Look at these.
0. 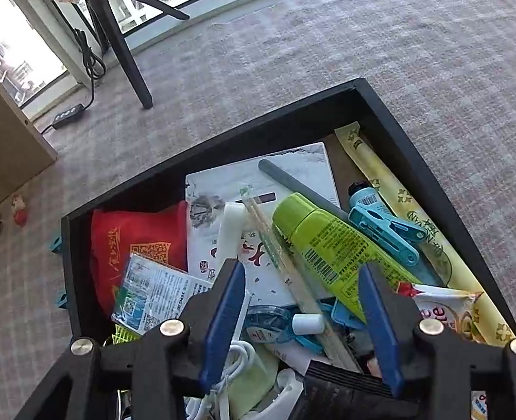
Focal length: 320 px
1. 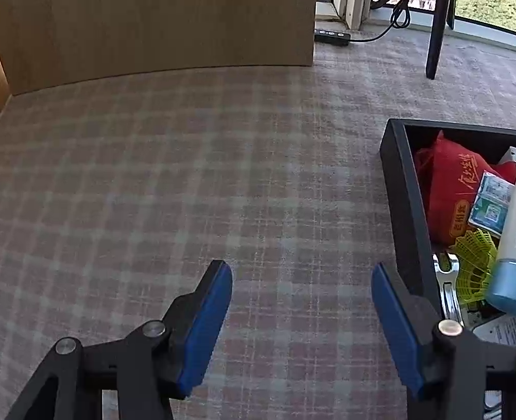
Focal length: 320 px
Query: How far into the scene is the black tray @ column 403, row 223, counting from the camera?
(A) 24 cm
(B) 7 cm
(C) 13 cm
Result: A
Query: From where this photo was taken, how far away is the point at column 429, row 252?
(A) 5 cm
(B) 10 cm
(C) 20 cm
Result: C
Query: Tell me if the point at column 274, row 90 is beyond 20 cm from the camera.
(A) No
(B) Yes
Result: B
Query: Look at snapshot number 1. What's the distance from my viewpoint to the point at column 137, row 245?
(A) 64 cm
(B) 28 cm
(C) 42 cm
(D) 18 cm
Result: B
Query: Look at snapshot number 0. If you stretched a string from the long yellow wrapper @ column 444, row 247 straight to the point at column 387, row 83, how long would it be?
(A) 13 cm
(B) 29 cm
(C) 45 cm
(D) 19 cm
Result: D
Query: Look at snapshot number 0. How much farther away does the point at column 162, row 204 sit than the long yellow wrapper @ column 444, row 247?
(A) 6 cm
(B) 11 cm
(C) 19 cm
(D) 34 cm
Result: B
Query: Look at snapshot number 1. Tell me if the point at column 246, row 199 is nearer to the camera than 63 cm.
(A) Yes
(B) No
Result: A
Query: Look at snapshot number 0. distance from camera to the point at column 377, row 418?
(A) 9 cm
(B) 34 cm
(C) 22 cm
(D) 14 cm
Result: D
